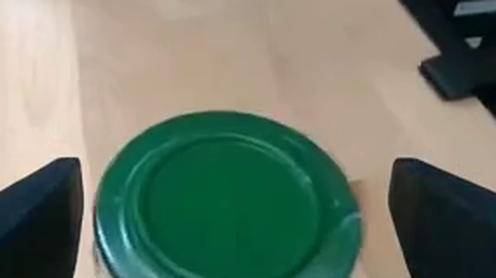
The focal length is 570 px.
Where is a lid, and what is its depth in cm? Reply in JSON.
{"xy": [227, 226], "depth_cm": 9.1}
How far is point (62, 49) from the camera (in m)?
0.291
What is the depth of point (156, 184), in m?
0.096
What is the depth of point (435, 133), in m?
0.252
